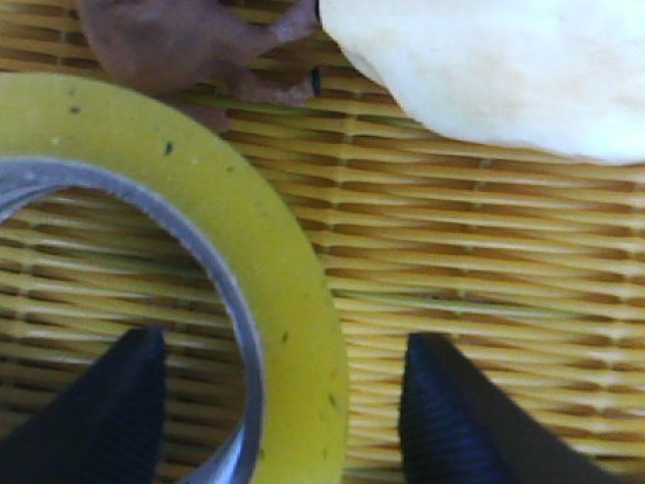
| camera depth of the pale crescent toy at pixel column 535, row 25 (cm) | 13.4 |
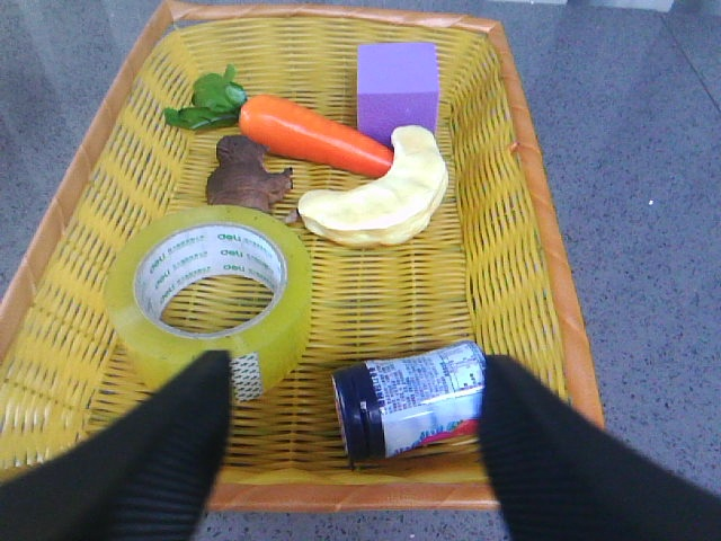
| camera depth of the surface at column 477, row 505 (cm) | 22.3 |
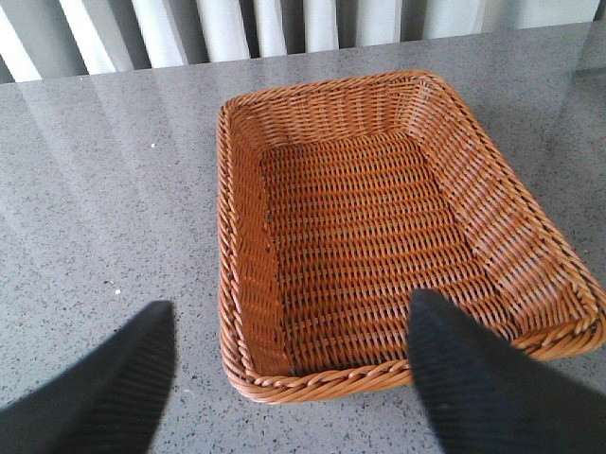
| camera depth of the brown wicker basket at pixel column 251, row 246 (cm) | 36.9 |
